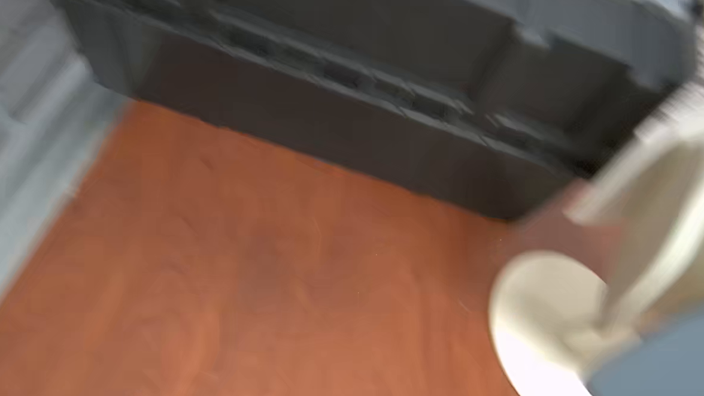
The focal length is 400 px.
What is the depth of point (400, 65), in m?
0.25
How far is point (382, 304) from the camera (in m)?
0.32
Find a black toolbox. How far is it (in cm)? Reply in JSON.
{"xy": [362, 17], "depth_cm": 23.0}
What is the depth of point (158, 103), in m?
0.34
